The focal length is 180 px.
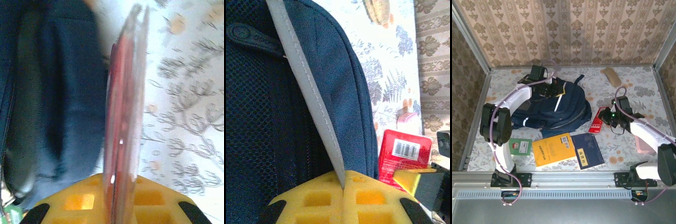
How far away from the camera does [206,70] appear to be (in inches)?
5.30

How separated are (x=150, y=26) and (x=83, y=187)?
142 millimetres

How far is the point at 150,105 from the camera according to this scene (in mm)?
168

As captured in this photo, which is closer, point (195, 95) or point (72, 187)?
point (72, 187)

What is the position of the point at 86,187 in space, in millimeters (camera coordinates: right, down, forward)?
(-11, 31, 75)

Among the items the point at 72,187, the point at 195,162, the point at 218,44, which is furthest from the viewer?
the point at 195,162

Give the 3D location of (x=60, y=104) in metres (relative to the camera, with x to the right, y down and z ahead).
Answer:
(-0.045, -0.006, 0.158)

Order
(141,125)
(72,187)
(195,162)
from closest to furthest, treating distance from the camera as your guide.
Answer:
(72,187)
(195,162)
(141,125)

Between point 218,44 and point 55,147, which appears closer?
point 218,44

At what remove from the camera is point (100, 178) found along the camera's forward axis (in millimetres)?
83

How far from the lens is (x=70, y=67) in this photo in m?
0.157

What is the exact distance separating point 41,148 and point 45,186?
3.9cm

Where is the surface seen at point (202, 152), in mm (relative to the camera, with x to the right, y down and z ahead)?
(72, 32, 144)

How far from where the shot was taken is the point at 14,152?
0.156m

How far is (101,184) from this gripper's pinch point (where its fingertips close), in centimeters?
1.7

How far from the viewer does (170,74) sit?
15.3cm

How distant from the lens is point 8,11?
0.494 feet

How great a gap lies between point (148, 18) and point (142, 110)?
0.082m

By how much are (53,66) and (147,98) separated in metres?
0.088

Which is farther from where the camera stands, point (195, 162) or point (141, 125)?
point (141, 125)

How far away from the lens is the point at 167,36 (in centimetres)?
15.0

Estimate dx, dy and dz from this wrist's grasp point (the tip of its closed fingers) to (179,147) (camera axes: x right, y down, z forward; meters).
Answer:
(0.057, -0.005, 0.062)

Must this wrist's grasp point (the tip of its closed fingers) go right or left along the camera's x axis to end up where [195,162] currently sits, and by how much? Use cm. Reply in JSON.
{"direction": "right", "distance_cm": 6.8}

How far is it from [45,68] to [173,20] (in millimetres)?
113

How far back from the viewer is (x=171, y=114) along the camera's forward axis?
15.6 cm

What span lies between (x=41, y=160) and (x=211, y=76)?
0.502ft

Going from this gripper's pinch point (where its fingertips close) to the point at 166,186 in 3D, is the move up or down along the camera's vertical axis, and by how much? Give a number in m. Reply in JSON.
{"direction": "down", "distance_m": 0.033}
